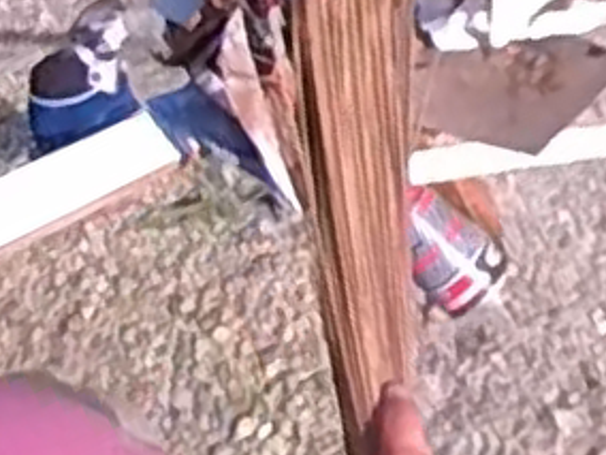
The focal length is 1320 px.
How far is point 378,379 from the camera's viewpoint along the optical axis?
0.660m

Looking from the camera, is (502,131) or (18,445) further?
(502,131)

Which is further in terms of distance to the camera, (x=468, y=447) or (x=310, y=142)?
(x=468, y=447)

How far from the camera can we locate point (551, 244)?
1598 mm

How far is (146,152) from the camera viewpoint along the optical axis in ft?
2.477

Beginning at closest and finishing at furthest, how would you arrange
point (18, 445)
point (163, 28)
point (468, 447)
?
point (18, 445) → point (163, 28) → point (468, 447)

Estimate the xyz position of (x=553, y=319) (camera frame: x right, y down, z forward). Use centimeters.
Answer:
(29.5, 10.8, 156.7)

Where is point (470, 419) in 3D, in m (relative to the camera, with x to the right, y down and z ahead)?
(0.191, 0.219, 1.520)

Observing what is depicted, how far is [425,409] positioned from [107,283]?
0.397m

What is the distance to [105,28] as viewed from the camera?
0.775m

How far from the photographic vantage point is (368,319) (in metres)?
0.677

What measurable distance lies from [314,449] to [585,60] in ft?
2.766

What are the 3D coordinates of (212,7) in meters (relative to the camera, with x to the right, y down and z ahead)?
(-0.053, -0.127, 0.761)

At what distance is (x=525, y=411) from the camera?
1532mm

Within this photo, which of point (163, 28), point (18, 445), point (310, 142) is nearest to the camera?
point (18, 445)

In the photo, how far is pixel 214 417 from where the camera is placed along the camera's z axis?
1.498 meters

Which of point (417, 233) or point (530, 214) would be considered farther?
point (530, 214)

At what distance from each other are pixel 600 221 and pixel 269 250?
0.406 meters

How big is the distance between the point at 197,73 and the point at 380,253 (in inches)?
6.13

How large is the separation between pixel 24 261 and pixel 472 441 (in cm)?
56.2

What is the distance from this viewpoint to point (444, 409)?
1520 millimetres

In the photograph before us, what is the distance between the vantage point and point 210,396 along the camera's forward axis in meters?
1.506

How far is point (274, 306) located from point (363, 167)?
0.832 m
